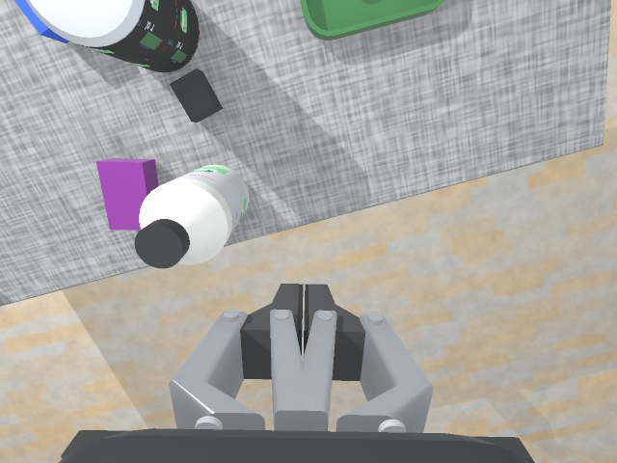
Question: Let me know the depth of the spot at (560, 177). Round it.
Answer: around 0.98 m

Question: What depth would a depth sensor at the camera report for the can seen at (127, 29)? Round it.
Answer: around 0.18 m

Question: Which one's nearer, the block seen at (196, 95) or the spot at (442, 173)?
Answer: the block seen at (196, 95)

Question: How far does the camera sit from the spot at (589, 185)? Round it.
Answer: around 0.99 m

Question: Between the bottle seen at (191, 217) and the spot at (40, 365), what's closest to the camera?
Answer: the bottle seen at (191, 217)

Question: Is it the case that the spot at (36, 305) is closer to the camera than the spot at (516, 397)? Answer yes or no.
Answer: yes

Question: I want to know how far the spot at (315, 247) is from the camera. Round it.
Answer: around 1.04 m

